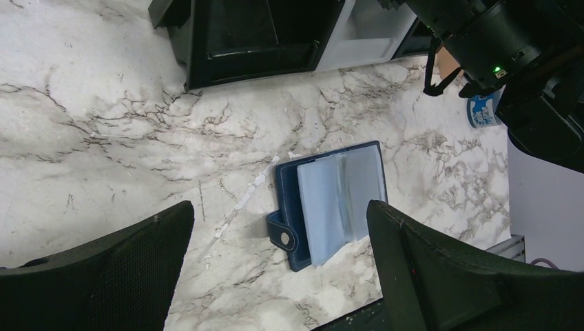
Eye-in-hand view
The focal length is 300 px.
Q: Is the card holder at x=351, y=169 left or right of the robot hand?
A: I'm going with right.
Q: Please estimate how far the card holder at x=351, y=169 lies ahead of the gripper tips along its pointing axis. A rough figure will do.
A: 13 cm more.
